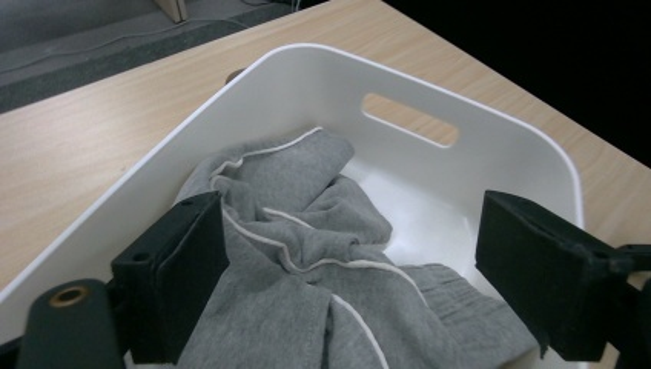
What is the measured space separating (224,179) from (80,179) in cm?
13.9

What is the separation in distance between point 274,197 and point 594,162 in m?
0.319

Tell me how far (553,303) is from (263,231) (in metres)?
0.151

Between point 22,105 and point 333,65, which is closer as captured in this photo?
point 333,65

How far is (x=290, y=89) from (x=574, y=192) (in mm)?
185

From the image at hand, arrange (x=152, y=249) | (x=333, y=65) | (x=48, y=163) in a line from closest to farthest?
(x=152, y=249), (x=333, y=65), (x=48, y=163)

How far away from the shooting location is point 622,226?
284mm

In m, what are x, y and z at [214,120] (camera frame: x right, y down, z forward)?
(-0.063, -0.036, 0.191)

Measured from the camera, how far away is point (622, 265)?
5.9cm

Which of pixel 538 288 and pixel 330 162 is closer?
pixel 538 288

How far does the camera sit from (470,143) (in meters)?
0.224

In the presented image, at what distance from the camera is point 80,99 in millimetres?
303

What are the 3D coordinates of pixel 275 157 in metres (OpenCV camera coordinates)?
(-0.034, -0.019, 0.236)

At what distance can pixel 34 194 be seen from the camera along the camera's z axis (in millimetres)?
244

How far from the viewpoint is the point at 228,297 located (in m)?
0.174

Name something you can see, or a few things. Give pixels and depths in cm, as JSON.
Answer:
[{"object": "crumpled grey garment", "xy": [307, 254], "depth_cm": 19.7}]

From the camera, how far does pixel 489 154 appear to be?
8.77 inches

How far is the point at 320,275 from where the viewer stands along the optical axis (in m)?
0.196
